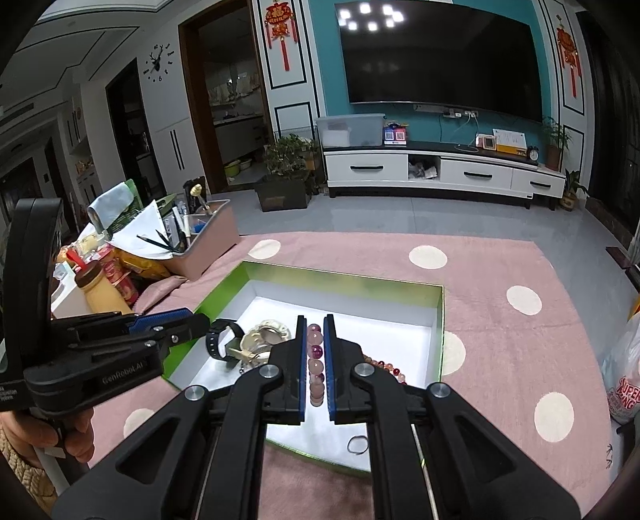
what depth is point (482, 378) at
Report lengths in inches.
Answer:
8.4
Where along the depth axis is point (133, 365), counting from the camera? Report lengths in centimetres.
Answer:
8.7
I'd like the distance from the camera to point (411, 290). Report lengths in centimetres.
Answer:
26.8
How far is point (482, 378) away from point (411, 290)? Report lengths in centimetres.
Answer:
14.3
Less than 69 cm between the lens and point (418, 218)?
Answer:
no
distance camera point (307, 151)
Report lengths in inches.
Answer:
72.7
